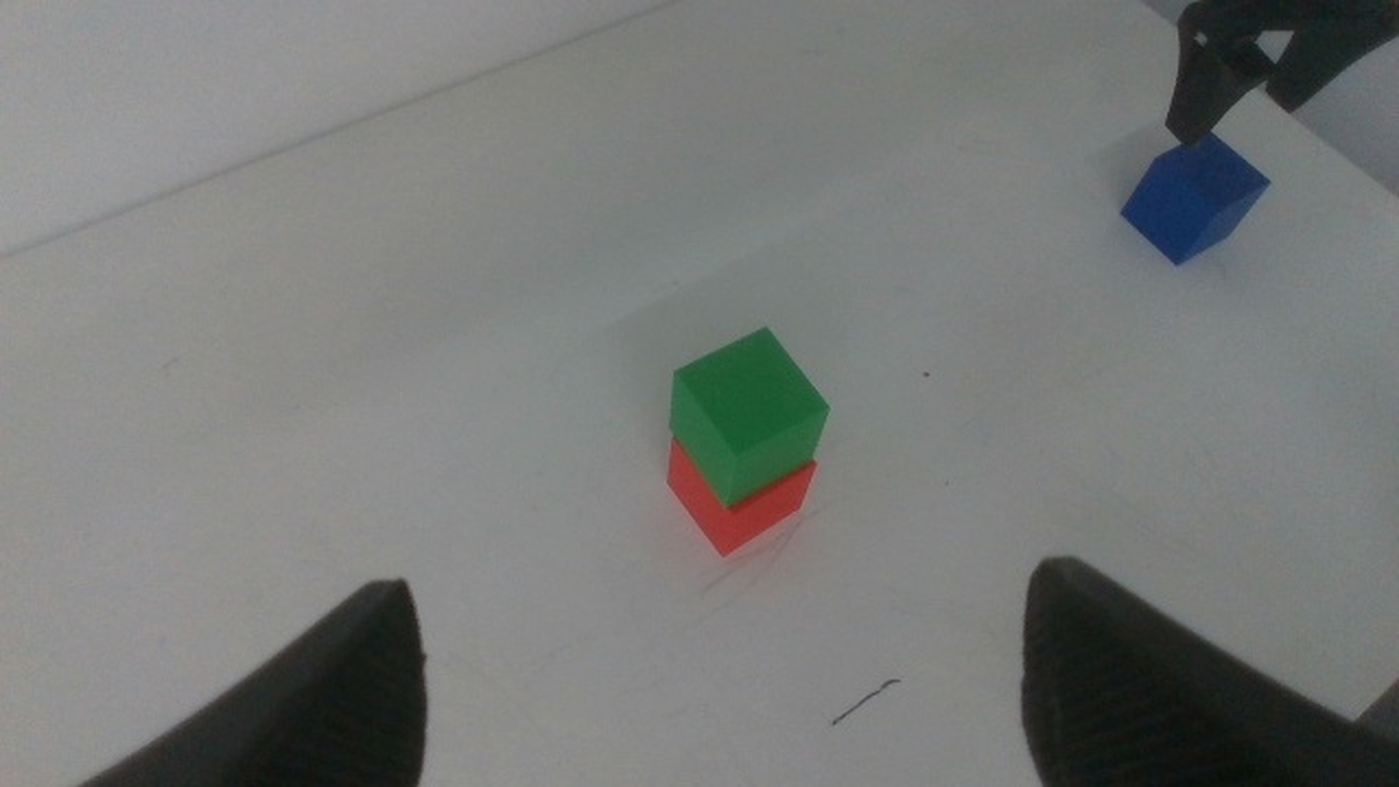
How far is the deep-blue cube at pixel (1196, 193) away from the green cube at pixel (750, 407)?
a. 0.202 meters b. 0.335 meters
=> b
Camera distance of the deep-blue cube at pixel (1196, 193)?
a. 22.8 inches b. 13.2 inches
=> a
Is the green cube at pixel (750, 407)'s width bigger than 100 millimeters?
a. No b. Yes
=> a
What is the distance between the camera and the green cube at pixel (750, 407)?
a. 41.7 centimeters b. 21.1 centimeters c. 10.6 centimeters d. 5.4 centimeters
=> a
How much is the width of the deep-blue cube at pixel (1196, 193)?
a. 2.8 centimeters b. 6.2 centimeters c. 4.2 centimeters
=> b
